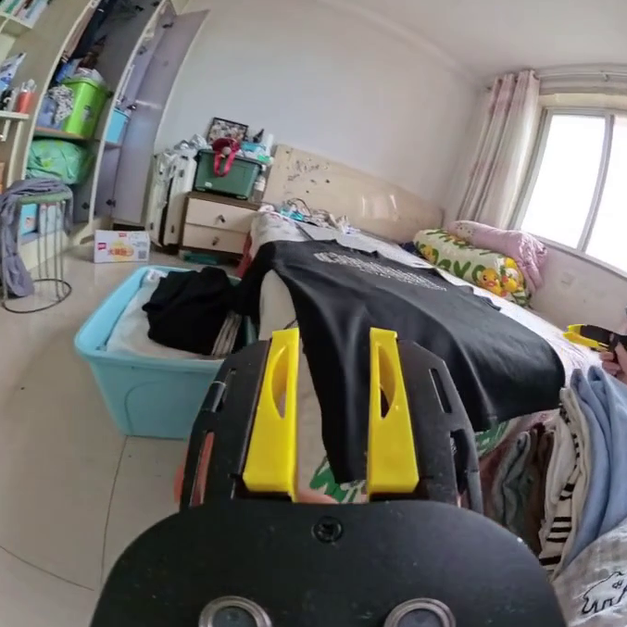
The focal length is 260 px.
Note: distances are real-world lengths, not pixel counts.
The distance of the spot at (177, 390) from the spot at (229, 261) is about 197 centimeters.
Of the spot at (457, 174) and the spot at (522, 221), the camera is closer to the spot at (522, 221).
The range from the camera to the spot at (236, 259) is 236 centimeters.
Of the spot at (514, 169) and the spot at (440, 327), the one farther from the camera is the spot at (514, 169).
The spot at (177, 390) sits 57 centimeters from the camera.
The distance from the camera to the spot at (229, 261) is 237 centimeters.
The direct distance between the spot at (440, 327) and the spot at (522, 221) works out to 330 centimeters.
